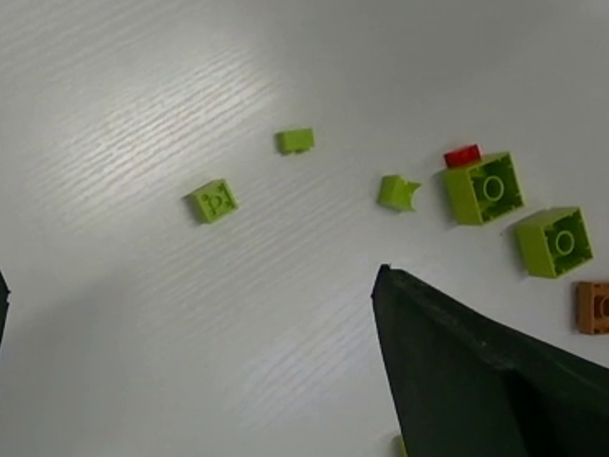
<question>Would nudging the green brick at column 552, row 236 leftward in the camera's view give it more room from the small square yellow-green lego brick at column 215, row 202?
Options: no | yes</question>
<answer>no</answer>
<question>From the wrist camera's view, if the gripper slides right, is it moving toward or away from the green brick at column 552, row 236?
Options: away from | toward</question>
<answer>toward</answer>
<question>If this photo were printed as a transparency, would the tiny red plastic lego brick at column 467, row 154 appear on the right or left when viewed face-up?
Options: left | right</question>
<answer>right</answer>
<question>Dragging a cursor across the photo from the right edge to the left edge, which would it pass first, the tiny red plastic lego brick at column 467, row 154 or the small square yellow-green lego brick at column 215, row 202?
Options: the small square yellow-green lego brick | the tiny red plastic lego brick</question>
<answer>the tiny red plastic lego brick</answer>
